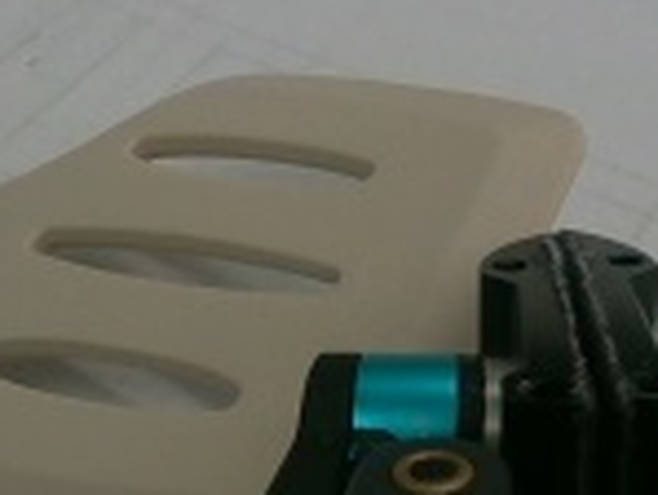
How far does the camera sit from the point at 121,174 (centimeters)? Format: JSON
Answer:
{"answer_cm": 18.3}
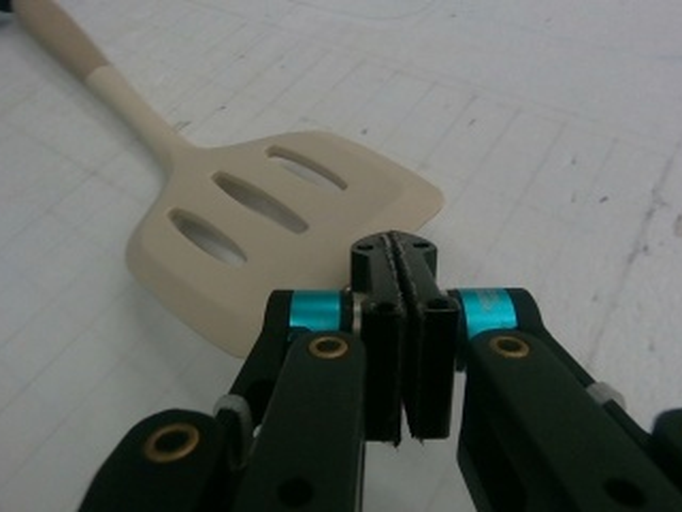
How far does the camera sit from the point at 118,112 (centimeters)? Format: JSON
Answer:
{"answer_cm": 21.7}
